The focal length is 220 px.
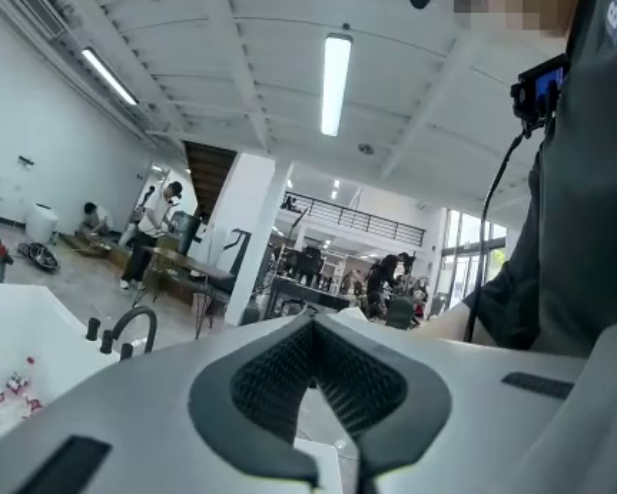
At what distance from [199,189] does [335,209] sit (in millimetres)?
3411

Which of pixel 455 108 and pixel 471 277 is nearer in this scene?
pixel 455 108

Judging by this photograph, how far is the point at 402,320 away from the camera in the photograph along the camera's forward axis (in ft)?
9.144

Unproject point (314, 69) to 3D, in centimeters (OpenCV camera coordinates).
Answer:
(5.5, -174.8, 169.9)

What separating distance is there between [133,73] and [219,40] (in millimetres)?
1902

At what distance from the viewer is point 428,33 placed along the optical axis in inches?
39.24

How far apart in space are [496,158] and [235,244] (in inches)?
162.08

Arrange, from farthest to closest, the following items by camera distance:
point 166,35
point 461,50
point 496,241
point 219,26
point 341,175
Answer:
point 496,241 > point 341,175 > point 166,35 > point 219,26 > point 461,50

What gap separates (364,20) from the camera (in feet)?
3.485

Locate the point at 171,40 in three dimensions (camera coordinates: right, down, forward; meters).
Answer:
(-1.605, -2.266, 1.520)

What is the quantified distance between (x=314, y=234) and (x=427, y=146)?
3612 millimetres

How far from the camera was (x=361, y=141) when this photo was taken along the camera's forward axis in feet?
8.924

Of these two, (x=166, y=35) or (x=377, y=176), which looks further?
(x=377, y=176)

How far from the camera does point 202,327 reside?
8.629 ft

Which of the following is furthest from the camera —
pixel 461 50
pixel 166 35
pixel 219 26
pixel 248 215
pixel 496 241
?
pixel 496 241

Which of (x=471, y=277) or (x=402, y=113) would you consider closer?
(x=402, y=113)

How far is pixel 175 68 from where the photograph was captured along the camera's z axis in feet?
6.485

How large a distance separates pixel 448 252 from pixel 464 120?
449.0 centimetres

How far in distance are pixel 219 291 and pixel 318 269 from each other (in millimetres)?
1720

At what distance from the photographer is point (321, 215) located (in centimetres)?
527.6

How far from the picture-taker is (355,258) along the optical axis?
549.6cm

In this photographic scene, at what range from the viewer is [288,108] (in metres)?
2.430

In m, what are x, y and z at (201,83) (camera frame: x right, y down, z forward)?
(-1.496, -2.172, 2.244)
